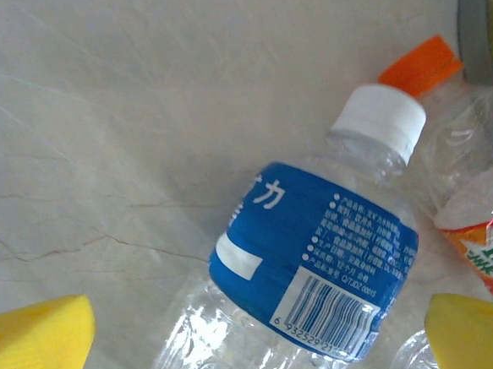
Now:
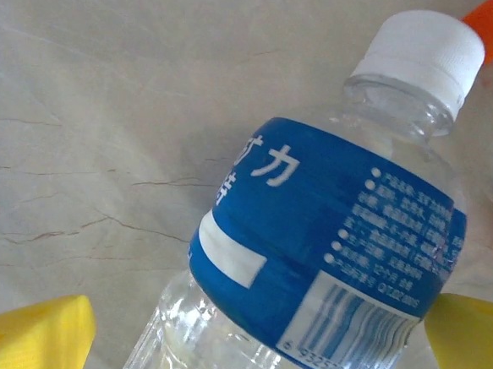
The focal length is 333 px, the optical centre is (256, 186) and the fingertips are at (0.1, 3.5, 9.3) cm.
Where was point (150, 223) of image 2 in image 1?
[143, 239]
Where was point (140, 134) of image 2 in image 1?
[133, 165]
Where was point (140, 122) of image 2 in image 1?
[133, 154]
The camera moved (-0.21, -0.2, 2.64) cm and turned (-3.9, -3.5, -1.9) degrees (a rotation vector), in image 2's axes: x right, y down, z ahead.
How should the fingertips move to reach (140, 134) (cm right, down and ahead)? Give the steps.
In image 1: (133, 165)
Lens distortion: small
With the camera's turn undone = (133, 165) rotated by (3.9, 3.5, 1.9) degrees = (156, 139)
Shift in x = 156 - 140 = 16 px
Pixels from centre = 156 - 256 = -100 px
Depth = (focal length * move right - pixels from centre * move ahead) / shift = (333 * (-0.21) - (-100) * 2.64) / 16 = (-69.93 - (-264)) / 16 = 194.07 / 16 = 12.1 cm
Right of the camera = (x - centre x) * depth / focal length = (140 - 256) * 12.1 / 333 = -4.2 cm
Down from the camera = (y - centre y) * depth / focal length = (134 - 186) * 12.1 / 333 = -1.9 cm
From the fingertips = (right, down, depth) - fingertips = (-4.2, -1.9, 12.1) - (0.1, 3.5, 9.3) = (-4.3, -5.4, 2.8) cm
Would closing now pinch that exact spot? no
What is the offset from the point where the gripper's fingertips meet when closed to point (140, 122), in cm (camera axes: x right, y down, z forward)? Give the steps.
In image 1: (133, 154)
Lens distortion: small
With the camera's turn undone = (133, 154) rotated by (3.9, 3.5, 1.9) degrees = (156, 128)
Shift in x = 156 - 140 = 16 px
Pixels from centre = 156 - 256 = -100 px
Depth = (focal length * move right - pixels from centre * move ahead) / shift = (333 * (-0.21) - (-100) * 2.64) / 16 = (-69.93 - (-264)) / 16 = 194.07 / 16 = 12.1 cm
Right of the camera = (x - centre x) * depth / focal length = (140 - 256) * 12.1 / 333 = -4.2 cm
Down from the camera = (y - centre y) * depth / focal length = (122 - 186) * 12.1 / 333 = -2.3 cm
From the fingertips = (right, down, depth) - fingertips = (-4.2, -2.3, 12.1) - (0.1, 3.5, 9.3) = (-4.3, -5.8, 2.8) cm
Would closing now pinch that exact spot? no
